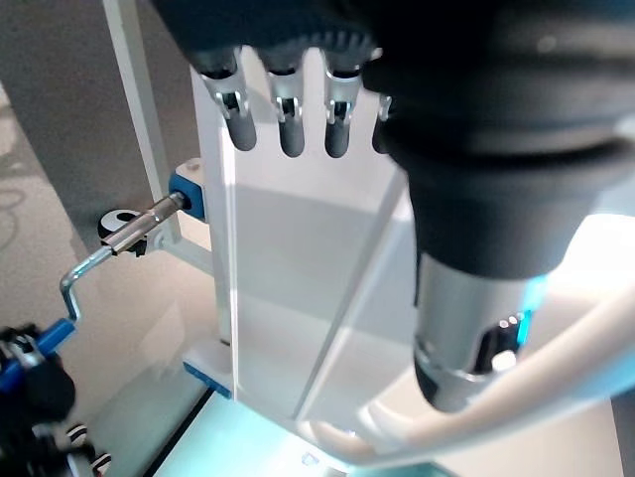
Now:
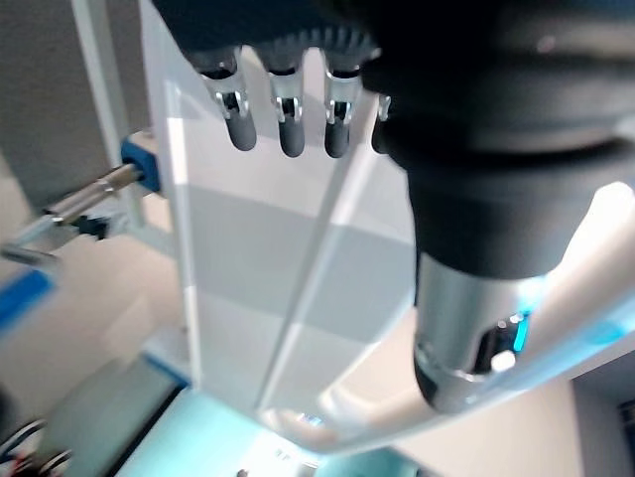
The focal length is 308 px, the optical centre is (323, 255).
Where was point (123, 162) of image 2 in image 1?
[170, 193]
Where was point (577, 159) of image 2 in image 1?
on the gripper
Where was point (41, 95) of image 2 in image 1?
[83, 124]
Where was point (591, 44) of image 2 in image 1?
on the gripper
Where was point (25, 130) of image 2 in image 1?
[69, 157]
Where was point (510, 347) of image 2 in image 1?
on the gripper
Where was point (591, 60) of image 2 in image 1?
on the gripper
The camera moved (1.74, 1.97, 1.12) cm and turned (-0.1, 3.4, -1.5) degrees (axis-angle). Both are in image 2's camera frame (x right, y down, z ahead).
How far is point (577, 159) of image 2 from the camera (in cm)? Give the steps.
Match in image 1: it moves with the camera, so can't triangulate
Estimated depth ~ 4.9 cm
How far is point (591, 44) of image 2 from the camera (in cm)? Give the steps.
Match in image 1: it moves with the camera, so can't triangulate
Estimated depth ~ 4.0 cm
